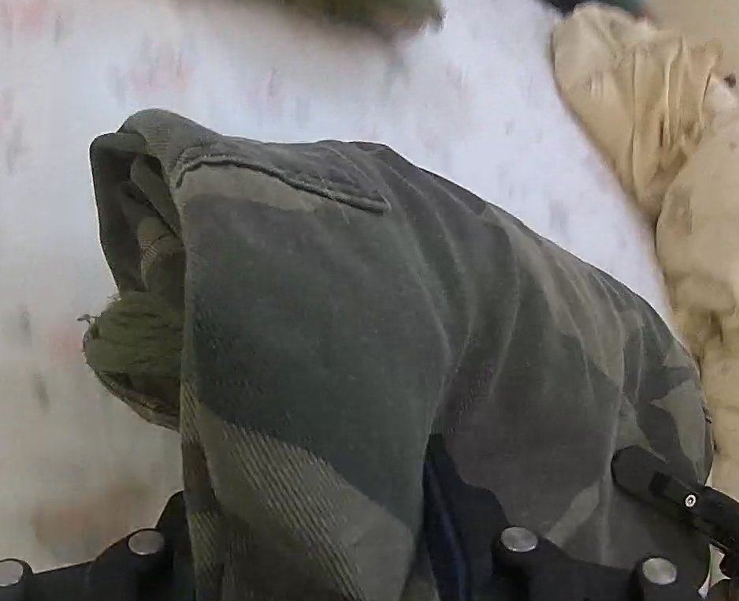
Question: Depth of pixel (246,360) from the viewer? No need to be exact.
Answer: 3 in or so.

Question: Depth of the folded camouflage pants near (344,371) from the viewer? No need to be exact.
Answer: 4 in or so.

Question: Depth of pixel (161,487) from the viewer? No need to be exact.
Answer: 7 in or so.

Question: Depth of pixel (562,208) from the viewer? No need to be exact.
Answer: 21 in or so.

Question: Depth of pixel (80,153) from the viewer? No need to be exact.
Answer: 8 in or so.

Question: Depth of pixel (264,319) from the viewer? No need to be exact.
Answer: 3 in or so.

